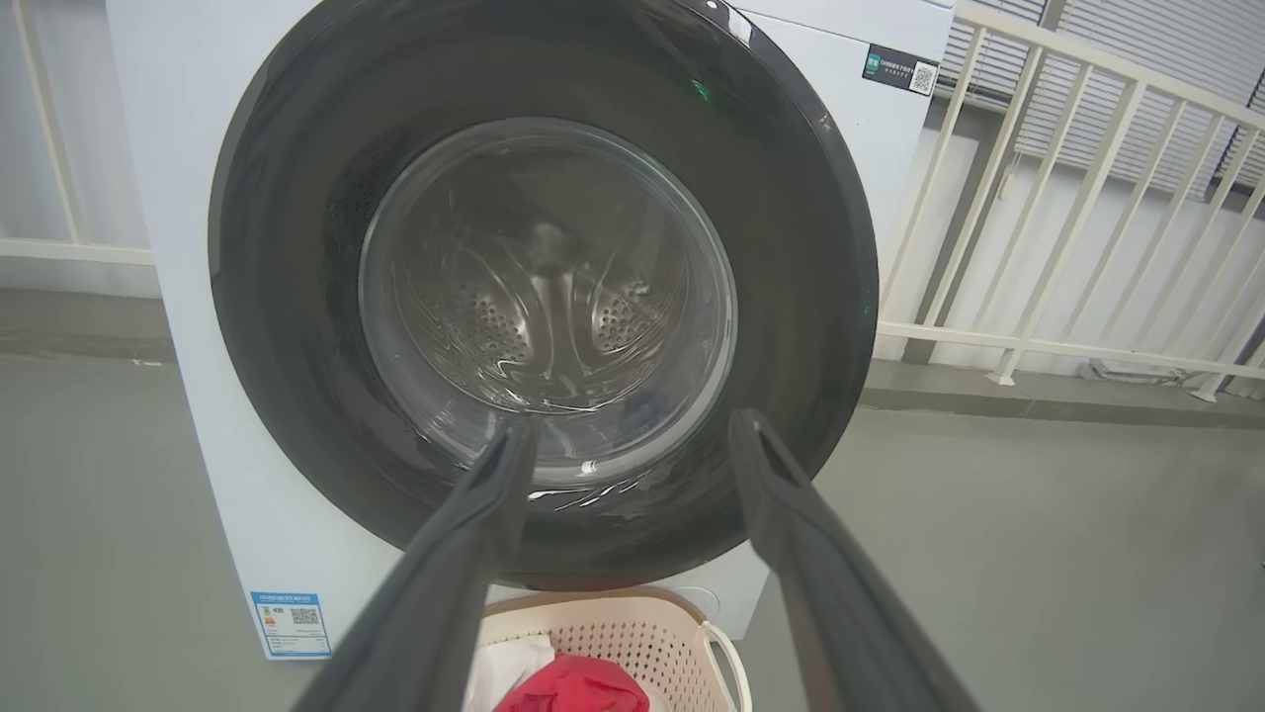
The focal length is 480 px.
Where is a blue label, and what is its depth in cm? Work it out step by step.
Pixel: (293, 624)
Edge pixels: (260, 625), (325, 625)
Size in pixels = 325 - 260 = 65 px
Real size ≈ 7.5 cm
Depth = focal length · real size / size in pixels = 480 · 7.5 / 65 = 55.4 cm
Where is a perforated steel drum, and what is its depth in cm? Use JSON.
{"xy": [553, 316], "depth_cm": 48.1}
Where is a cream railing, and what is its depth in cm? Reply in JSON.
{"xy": [1090, 188], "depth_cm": 144.8}
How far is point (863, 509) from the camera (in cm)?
107.5
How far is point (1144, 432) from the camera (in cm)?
169.7
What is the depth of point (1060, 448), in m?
1.49
